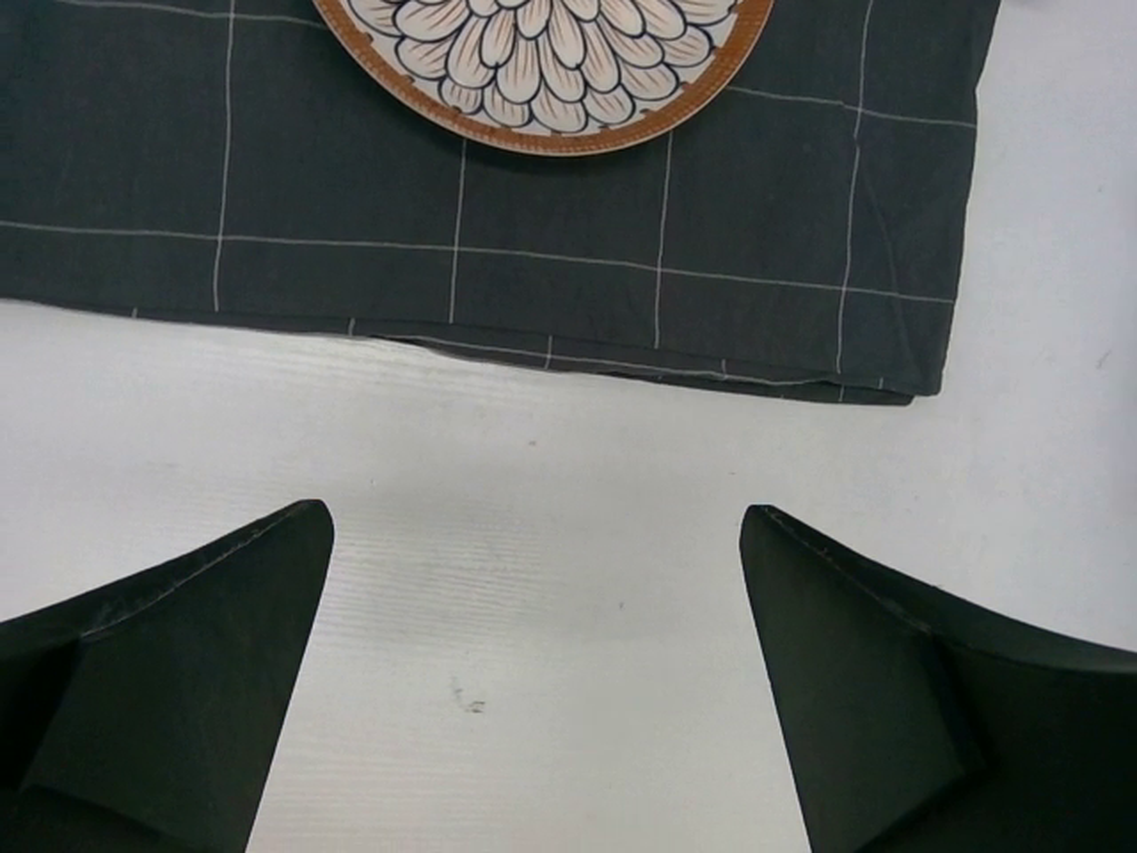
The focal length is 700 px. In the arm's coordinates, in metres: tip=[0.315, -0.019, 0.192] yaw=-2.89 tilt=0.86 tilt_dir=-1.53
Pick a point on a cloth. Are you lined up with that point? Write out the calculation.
Cloth: pixel (210, 167)
Where the gripper would land if lowered vertically: (459, 455)
Error right in the image ≈ -0.103 m
Error up in the image ≈ 0.119 m
Image right, in the arm's axes = (cos(yaw), sin(yaw)) = (cos(-2.89), sin(-2.89)) = (-0.969, -0.249)
Image up, in the arm's axes = (-sin(yaw), cos(yaw)) = (0.249, -0.969)
Move = error right × image right + error up × image up = -0.103 × (-0.969, -0.249) + 0.119 × (0.249, -0.969) = (0.129, -0.090) m
Target = tip + move = (0.315, -0.019) + (0.129, -0.090) = (0.444, -0.109) m
Length of the move = √(0.129² + (-0.090)²) = 0.157 m
Lined up (within 0.02 m)? 0.157 ≥ 0.02, so no
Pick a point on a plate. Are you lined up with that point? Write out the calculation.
Plate: pixel (523, 75)
Where the gripper would land if lowered vertically: (459, 455)
Error right in the image ≈ 0.025 m
Error up in the image ≈ 0.166 m
Image right, in the arm's axes = (cos(yaw), sin(yaw)) = (cos(-2.89), sin(-2.89)) = (-0.969, -0.249)
Image up, in the arm's axes = (-sin(yaw), cos(yaw)) = (0.249, -0.969)
Move = error right × image right + error up × image up = 0.025 × (-0.969, -0.249) + 0.166 × (0.249, -0.969) = (0.017, -0.167) m
Target = tip + move = (0.315, -0.019) + (0.017, -0.167) = (0.332, -0.186) m
Length of the move = √(0.017² + (-0.167)²) = 0.168 m
Lined up (within 0.02 m)? 0.168 ≥ 0.02, so no
